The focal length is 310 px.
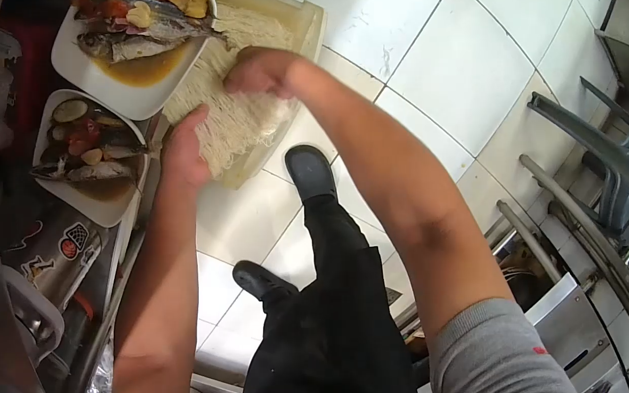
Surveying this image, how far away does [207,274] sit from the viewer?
3.781 feet

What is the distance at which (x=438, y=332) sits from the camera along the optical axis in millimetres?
202

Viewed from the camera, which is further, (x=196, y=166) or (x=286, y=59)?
(x=196, y=166)

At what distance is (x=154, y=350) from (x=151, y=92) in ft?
0.832

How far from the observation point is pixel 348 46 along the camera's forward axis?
2.473ft

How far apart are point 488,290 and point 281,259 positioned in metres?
0.949

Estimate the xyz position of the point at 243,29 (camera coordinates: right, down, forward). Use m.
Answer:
(-0.099, -0.261, 0.429)

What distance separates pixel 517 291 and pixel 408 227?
112.2 cm

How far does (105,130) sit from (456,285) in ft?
1.152

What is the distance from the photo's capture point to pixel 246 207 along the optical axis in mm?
977

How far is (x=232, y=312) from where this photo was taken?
122.0 cm

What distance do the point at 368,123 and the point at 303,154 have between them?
0.569 meters

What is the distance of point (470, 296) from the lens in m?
0.199

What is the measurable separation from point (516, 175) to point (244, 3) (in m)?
1.077

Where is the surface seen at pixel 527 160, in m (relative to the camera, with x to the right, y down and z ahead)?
(0.780, -0.148, 0.943)

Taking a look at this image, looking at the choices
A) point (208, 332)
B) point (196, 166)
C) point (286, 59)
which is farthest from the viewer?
point (208, 332)

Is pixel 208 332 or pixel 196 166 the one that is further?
pixel 208 332

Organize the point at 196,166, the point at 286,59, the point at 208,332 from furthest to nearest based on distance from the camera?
the point at 208,332 > the point at 196,166 > the point at 286,59

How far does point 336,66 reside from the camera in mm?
777

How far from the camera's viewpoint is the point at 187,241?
0.354 m

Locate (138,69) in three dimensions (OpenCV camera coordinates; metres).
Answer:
(-0.169, -0.133, 0.259)

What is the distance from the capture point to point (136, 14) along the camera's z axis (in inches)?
8.06
